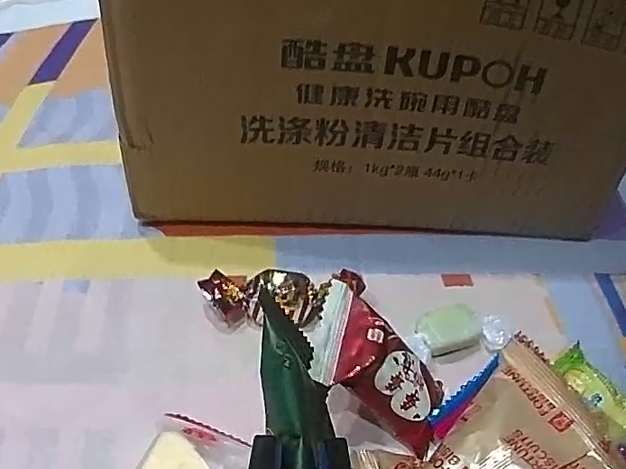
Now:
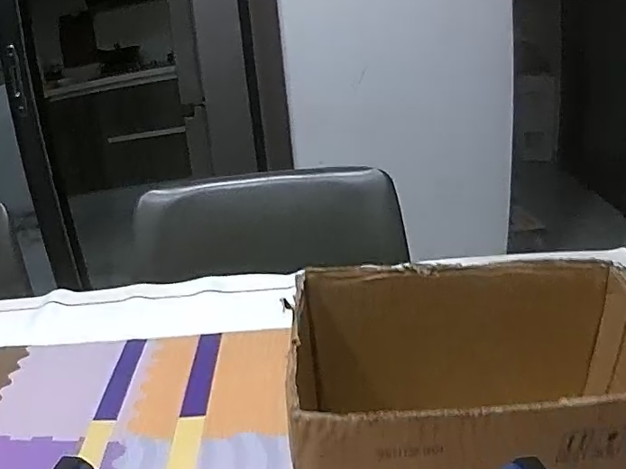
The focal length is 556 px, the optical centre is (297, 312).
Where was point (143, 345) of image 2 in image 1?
[8, 37]
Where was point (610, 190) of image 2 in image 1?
hidden
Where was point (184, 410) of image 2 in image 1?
[34, 79]
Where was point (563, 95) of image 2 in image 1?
out of view
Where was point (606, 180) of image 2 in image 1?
hidden
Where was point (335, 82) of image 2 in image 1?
out of view
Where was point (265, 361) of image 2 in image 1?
hidden
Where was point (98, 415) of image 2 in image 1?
out of view
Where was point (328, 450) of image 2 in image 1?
out of view
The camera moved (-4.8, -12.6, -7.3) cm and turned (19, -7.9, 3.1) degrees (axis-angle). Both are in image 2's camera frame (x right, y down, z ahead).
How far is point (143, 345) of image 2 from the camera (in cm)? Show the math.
Match in image 1: (8, 37)
Lens distortion: too large to triangulate
Estimated depth: about 59.6 cm
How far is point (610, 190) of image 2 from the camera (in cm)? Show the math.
Match in image 1: hidden, so can't triangulate
Estimated depth: about 268.5 cm
